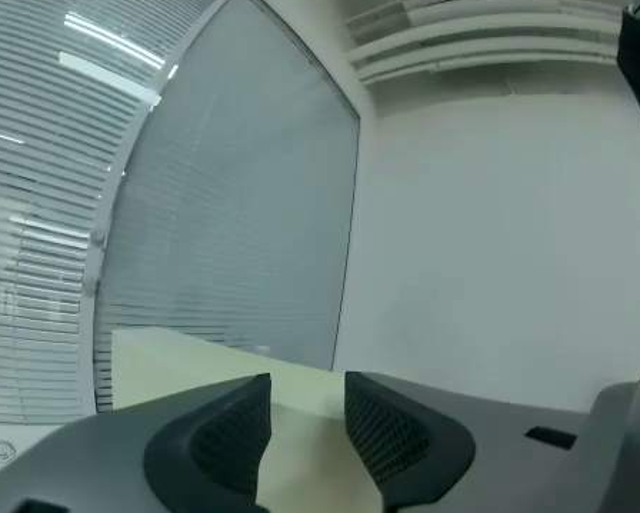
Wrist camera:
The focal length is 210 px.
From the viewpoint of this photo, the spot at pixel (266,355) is 22.3in away.
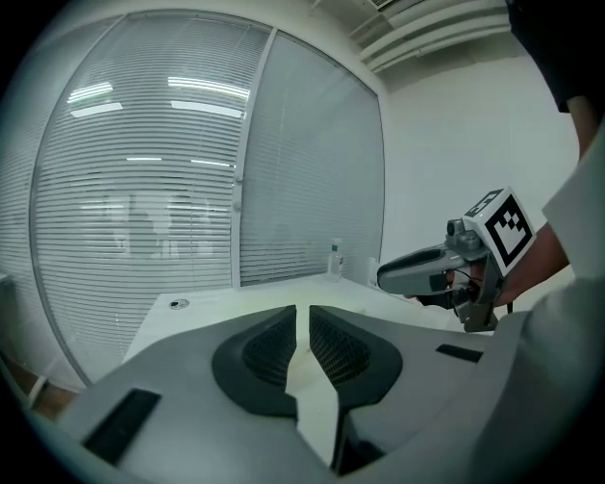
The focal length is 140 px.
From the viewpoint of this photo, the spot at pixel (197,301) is 16.0in away.
